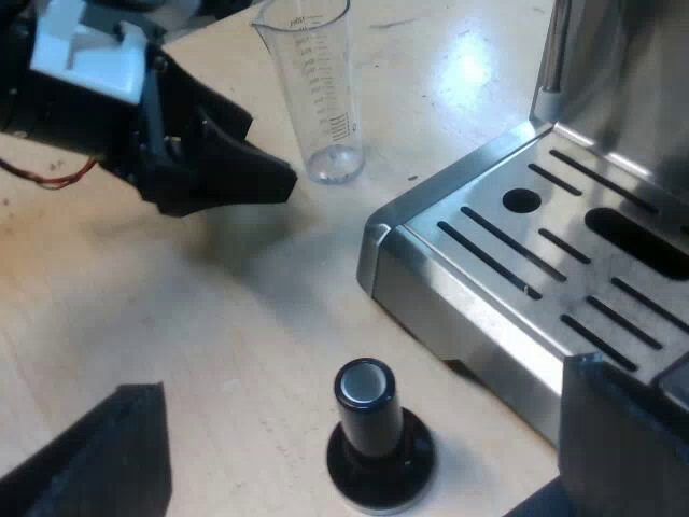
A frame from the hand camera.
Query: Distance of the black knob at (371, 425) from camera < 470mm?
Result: Yes.
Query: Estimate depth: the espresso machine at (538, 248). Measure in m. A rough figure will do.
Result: 0.31m or so.
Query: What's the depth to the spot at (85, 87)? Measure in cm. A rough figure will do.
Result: It's roughly 31cm from the lens.
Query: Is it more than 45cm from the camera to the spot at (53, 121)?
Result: No.
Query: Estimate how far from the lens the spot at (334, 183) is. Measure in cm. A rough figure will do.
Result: Roughly 44cm from the viewpoint.
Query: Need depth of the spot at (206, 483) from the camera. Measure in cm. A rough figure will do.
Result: It's roughly 31cm from the lens.
